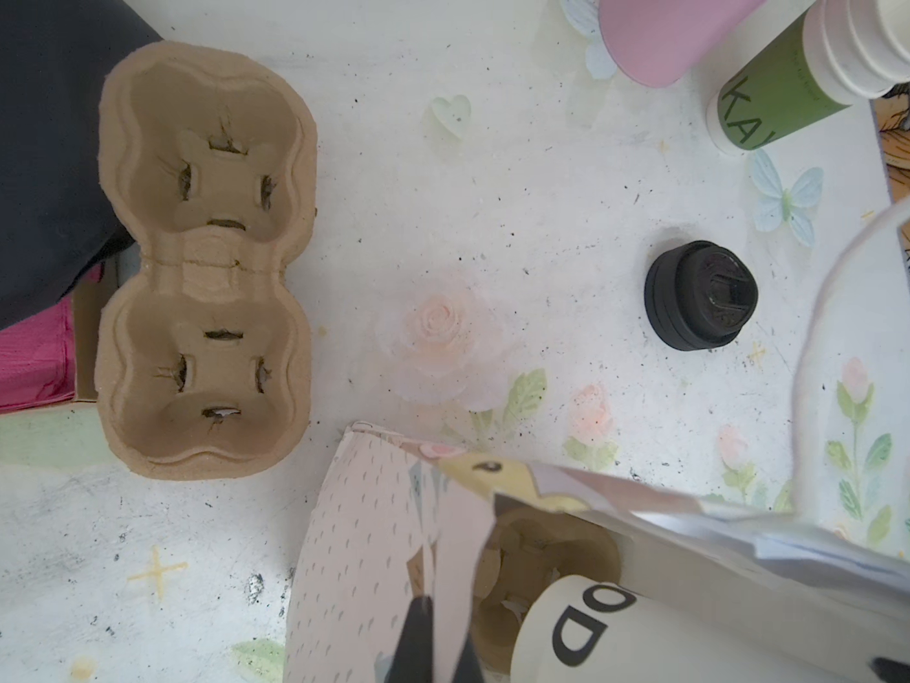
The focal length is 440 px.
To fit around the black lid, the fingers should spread ninety-four millimetres.
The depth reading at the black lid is three hundred sixty-three millimetres.
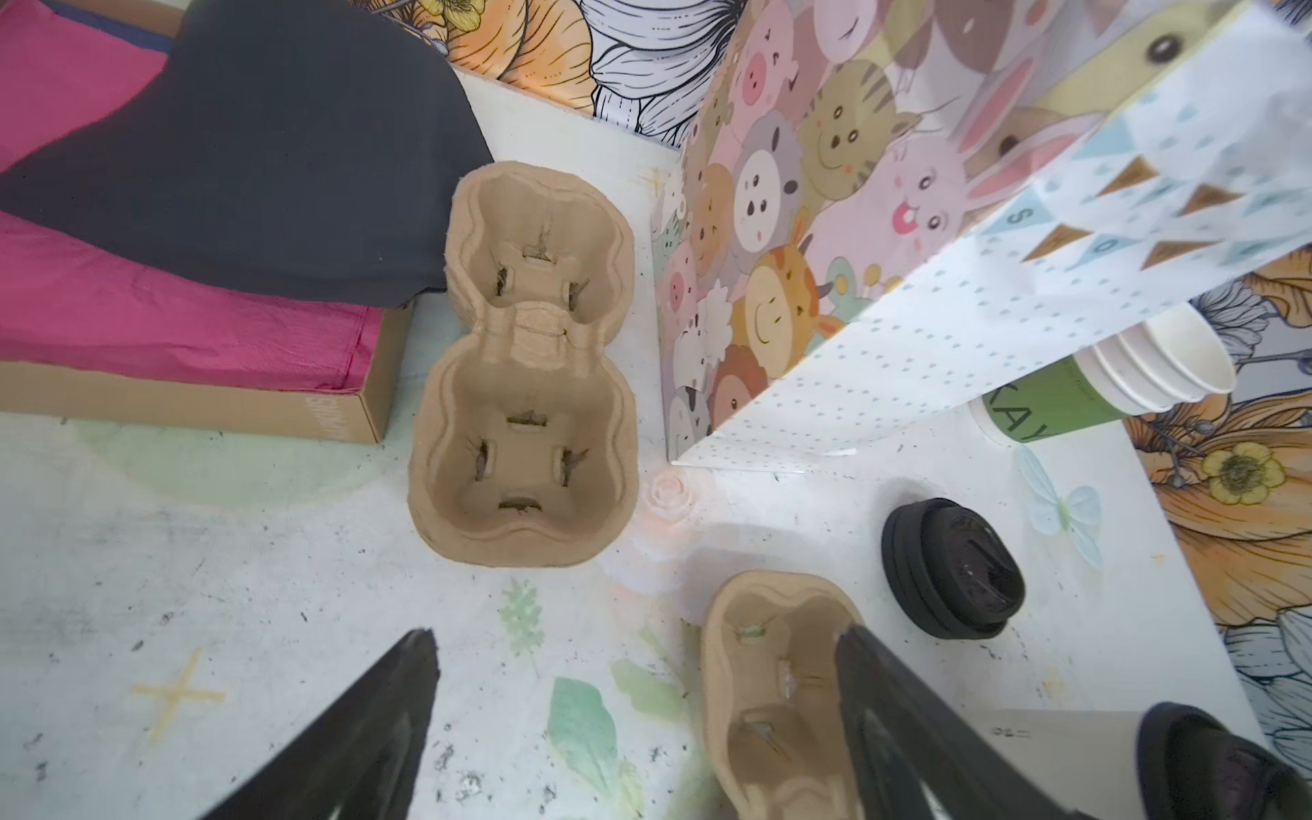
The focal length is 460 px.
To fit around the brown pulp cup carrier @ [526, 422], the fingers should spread ninety millimetres.
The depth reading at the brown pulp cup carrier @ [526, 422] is two hundred fifty-nine millimetres.
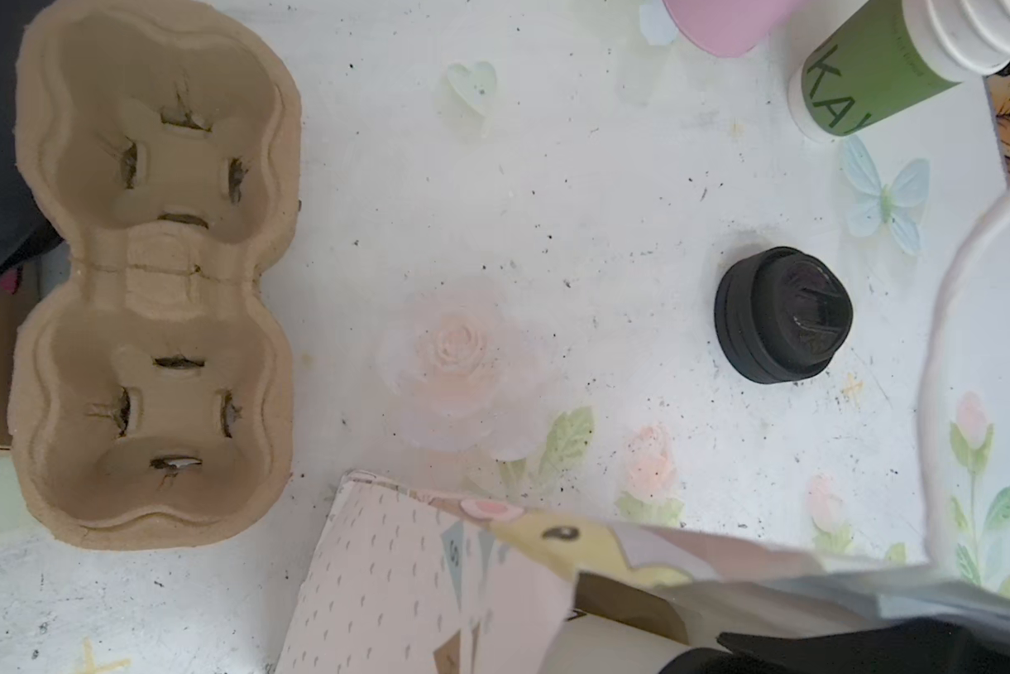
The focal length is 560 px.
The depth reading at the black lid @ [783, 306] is three hundred seventy-three millimetres.
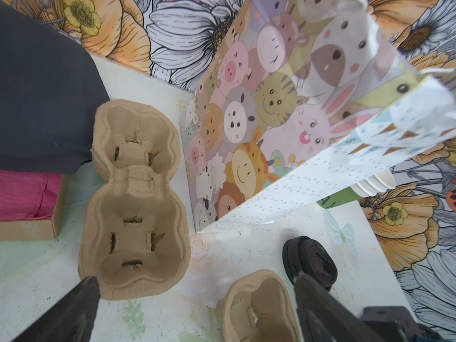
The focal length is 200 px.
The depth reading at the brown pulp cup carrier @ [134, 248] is two hundred twenty-nine millimetres.
